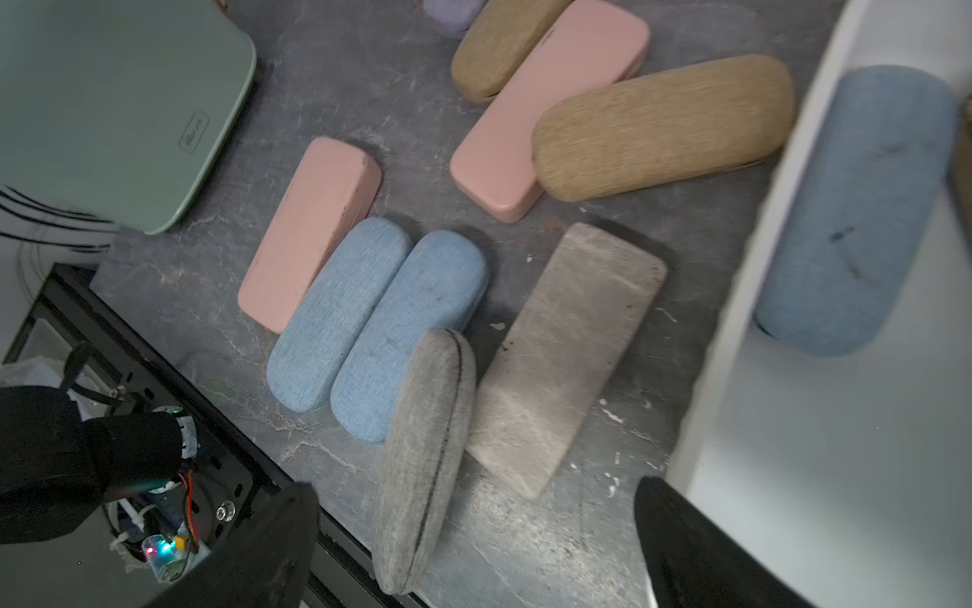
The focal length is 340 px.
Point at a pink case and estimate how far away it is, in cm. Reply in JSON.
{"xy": [329, 197], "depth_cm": 28.9}
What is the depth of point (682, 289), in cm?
22.9
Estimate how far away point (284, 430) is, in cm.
29.8
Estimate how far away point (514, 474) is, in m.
0.207
